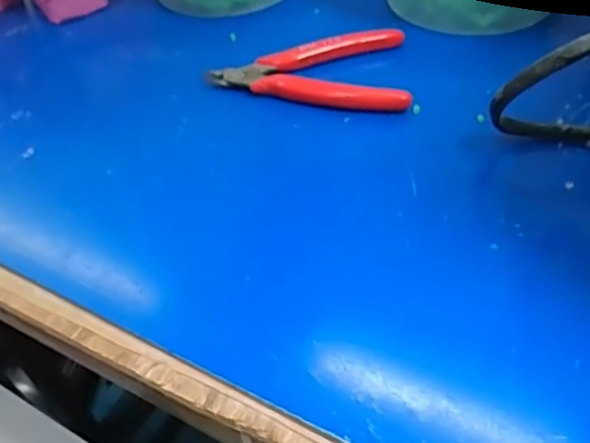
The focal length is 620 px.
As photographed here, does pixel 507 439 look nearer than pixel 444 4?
Yes

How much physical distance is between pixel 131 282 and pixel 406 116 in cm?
17.4

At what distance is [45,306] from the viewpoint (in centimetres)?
27.5

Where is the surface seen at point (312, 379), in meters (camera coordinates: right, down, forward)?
(0.007, 0.061, 0.236)

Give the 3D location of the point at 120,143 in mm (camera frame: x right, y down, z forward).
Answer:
(-99, -44, 348)

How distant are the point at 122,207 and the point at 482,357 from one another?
0.186m

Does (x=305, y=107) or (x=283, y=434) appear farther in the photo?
(x=305, y=107)

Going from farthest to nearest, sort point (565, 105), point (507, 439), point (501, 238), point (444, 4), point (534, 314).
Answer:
point (444, 4)
point (565, 105)
point (501, 238)
point (534, 314)
point (507, 439)

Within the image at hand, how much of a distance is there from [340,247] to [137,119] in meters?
0.155

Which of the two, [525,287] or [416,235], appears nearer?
[525,287]

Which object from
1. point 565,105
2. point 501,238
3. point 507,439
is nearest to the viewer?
point 507,439

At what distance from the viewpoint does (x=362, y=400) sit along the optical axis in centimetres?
23.0

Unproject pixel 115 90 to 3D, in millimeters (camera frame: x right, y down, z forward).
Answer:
(-113, -82, 386)

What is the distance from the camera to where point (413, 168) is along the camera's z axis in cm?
31.4

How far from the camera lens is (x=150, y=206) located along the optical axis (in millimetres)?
311

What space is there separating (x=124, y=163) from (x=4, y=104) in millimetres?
112

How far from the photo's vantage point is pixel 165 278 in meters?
0.277

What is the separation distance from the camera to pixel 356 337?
25.0 centimetres

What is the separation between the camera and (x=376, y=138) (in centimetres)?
33.3

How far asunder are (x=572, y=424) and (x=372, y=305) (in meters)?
0.086

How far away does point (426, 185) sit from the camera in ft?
0.996

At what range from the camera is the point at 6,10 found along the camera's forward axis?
18.54 inches

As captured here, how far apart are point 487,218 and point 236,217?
0.119 m
